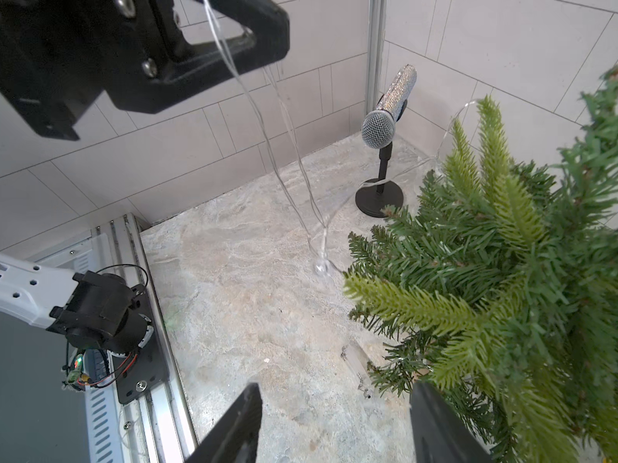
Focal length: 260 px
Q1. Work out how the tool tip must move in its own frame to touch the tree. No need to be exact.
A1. In the end effector's own frame, reaching the tree takes a move of 0.10m to the right, 0.00m up and 0.05m forward.

